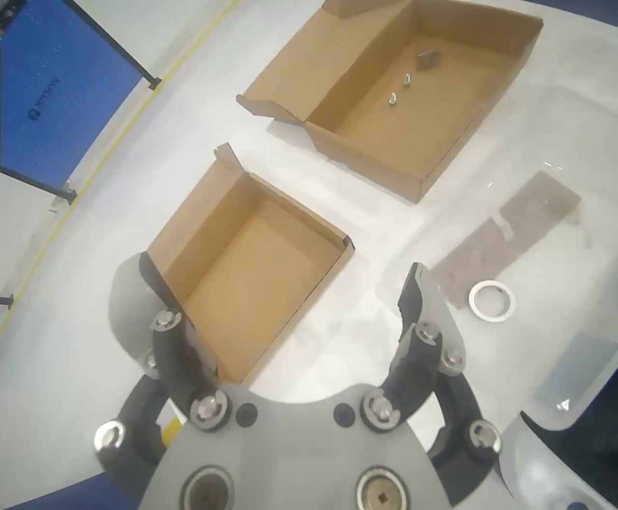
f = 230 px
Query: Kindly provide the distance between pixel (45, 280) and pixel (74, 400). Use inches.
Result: Roughly 56.5 inches.
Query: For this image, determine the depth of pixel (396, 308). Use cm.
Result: 31.3 centimeters from the camera.
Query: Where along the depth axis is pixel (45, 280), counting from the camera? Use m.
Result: Looks like 2.278 meters.
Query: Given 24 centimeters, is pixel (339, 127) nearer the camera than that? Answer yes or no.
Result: No
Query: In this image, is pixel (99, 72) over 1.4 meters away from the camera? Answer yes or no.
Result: Yes
